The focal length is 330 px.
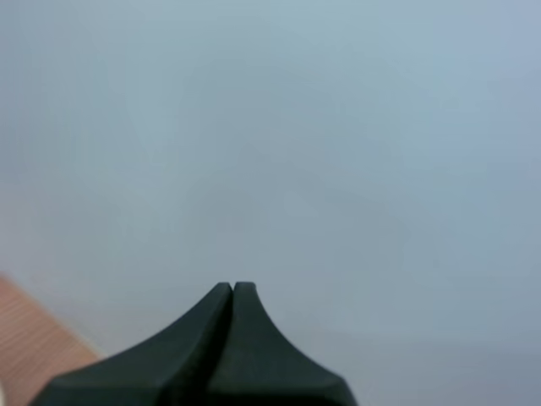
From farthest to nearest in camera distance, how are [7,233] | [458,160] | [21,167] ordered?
[7,233] → [21,167] → [458,160]

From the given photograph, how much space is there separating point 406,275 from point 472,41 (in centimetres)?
13.9

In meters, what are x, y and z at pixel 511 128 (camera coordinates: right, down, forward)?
(0.122, -0.040, 0.166)

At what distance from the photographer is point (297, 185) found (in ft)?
0.736

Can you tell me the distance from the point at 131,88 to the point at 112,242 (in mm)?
157

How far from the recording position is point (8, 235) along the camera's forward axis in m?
0.415

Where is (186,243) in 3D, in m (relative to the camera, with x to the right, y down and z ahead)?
(-0.075, 0.032, 0.286)

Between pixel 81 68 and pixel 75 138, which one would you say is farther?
pixel 75 138

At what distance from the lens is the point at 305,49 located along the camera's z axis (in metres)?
0.193

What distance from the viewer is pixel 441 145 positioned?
0.181 m

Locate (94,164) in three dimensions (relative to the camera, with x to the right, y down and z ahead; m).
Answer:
(-0.163, -0.038, 0.298)

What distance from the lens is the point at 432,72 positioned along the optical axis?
17.1cm

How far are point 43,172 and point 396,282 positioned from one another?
1.147 ft

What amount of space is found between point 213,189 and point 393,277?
14.5 centimetres

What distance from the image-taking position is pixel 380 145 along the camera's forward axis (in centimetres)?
19.4

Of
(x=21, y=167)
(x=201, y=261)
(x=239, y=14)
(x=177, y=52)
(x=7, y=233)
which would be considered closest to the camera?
(x=239, y=14)

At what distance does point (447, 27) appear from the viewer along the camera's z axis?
0.532 ft

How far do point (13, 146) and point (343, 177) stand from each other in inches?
13.55

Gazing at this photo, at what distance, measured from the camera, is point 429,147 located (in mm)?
184

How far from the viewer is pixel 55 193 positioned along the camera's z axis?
338mm

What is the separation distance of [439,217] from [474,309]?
0.215 feet

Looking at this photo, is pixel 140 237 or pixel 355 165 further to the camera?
pixel 140 237
